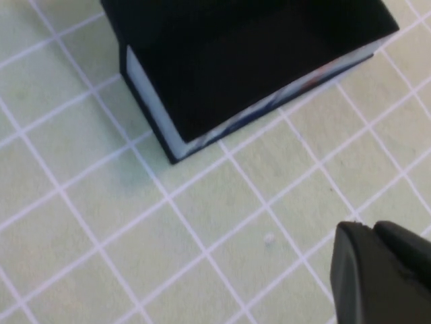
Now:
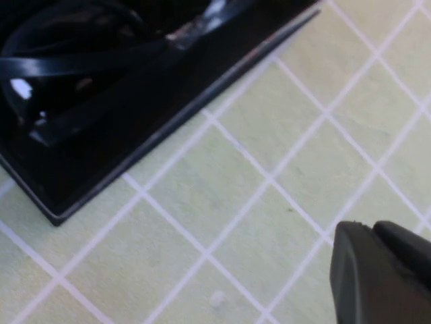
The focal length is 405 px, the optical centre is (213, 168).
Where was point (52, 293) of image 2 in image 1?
[163, 207]
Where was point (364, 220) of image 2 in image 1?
[388, 209]
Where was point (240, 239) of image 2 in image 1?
[291, 201]
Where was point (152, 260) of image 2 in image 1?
[229, 201]
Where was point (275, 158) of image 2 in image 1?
[325, 151]
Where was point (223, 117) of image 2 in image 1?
[292, 115]
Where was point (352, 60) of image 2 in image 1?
[393, 92]
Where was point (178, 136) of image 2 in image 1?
[258, 123]
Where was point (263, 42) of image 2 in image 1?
[329, 64]
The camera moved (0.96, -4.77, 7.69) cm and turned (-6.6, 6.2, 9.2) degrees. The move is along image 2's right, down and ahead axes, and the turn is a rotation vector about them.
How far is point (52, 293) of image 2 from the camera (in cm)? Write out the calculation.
Same point in image 1: (163, 207)
Lens distortion: small
With the camera's turn undone = (163, 207) rotated by (6.6, -6.2, -9.2) degrees = (122, 172)
Disparity in y = 172 - 293 = -121 px
Pixels from centre = 172 - 168 = 4 px
Depth = (focal length × move down - pixels from centre × move ahead) / disparity = (405 × (-4.77) - 4 × 7.69) / (-121) = (-1931.85 - 30.76) / (-121) = -1962.61 / (-121) = 16.2 cm
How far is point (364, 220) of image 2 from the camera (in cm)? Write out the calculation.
Same point in image 1: (388, 209)
Lens distortion: small
With the camera's turn undone = (388, 209) rotated by (6.6, -6.2, -9.2) degrees = (339, 138)
Disparity in y = 138 - 220 = -82 px
Pixels from centre = 138 - 168 = -30 px
Depth = (focal length × move down - pixels from centre × move ahead) / disparity = (405 × (-4.77) - (-30) × 7.69) / (-82) = (-1931.85 - (-230.7)) / (-82) = -1701.15 / (-82) = 20.7 cm
